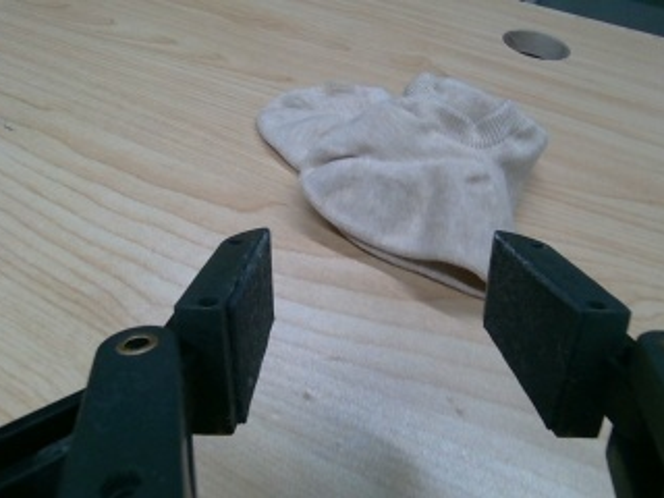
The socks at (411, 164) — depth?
Estimated at 0.176 meters.
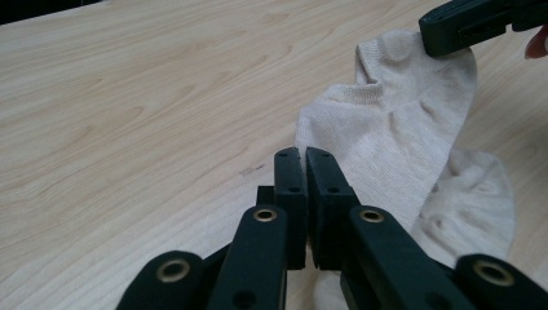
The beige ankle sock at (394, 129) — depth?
Estimated at 0.158 meters.
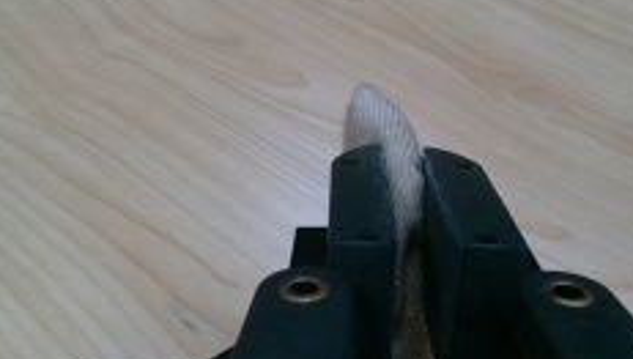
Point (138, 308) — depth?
Estimated at 0.219 meters.
